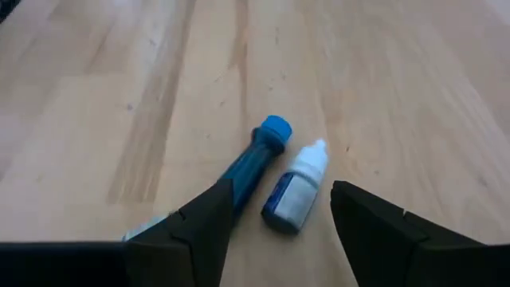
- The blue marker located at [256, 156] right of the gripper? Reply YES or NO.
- NO.
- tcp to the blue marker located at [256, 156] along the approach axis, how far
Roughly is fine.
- Around 1 in.
